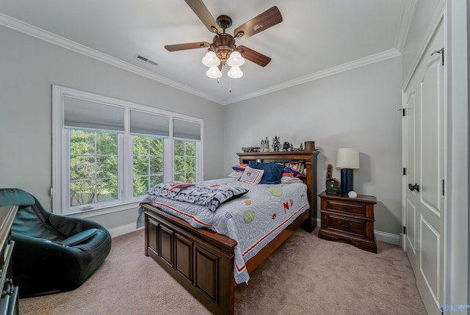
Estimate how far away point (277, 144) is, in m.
3.432
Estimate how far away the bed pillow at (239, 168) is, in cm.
351.0
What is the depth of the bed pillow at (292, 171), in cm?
301.0
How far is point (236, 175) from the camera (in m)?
3.441
